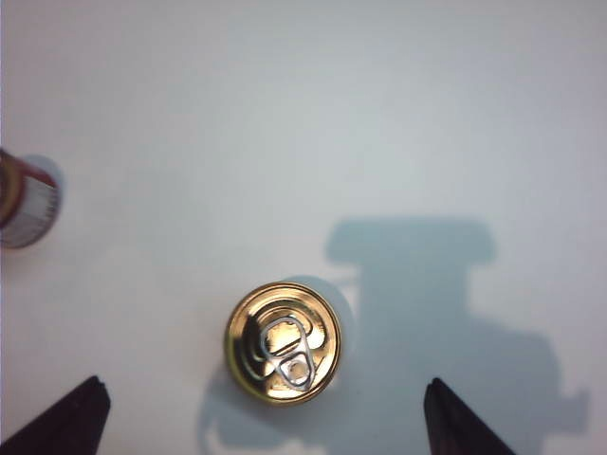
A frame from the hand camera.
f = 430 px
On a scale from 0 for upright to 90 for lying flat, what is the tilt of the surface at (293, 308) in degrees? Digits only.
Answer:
89
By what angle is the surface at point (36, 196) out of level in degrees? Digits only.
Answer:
87
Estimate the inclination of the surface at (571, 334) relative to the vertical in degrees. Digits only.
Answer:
90
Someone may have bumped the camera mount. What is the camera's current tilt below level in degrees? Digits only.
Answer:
75
